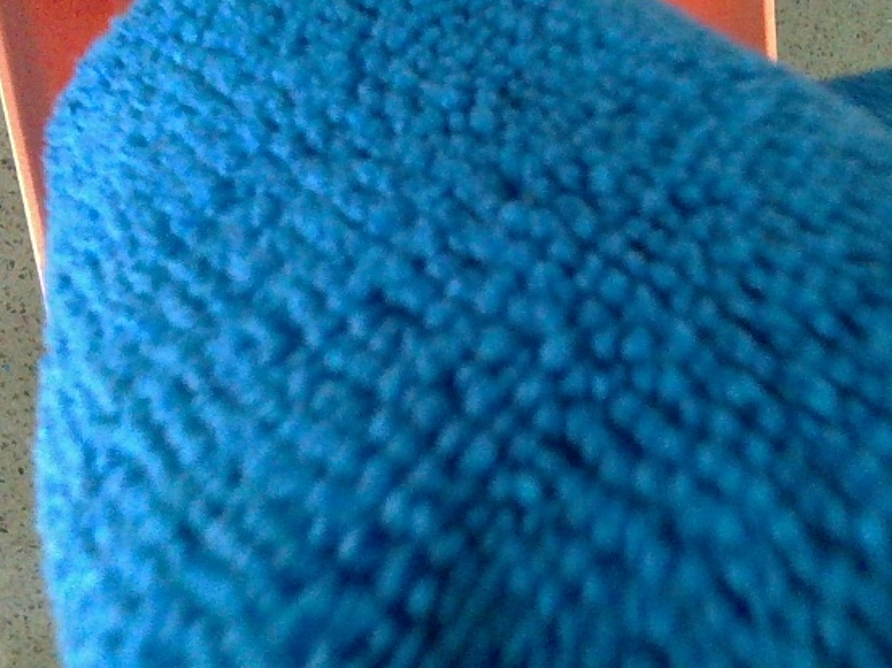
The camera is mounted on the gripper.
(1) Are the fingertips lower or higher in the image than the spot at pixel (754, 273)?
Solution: The fingertips are lower in the image.
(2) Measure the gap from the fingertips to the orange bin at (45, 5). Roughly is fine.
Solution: 197 mm away.
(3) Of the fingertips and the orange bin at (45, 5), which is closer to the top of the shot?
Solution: The orange bin at (45, 5) is nearer the top of the shot than the fingertips.
